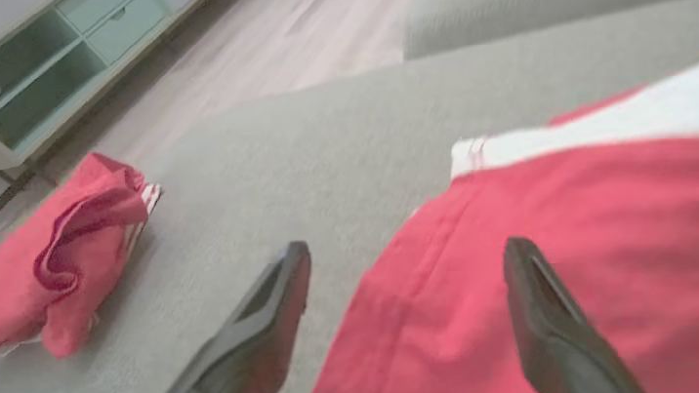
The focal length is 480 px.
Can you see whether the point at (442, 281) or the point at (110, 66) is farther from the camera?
the point at (110, 66)

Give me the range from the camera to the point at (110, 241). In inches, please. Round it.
14 inches

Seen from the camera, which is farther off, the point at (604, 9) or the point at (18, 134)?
the point at (18, 134)

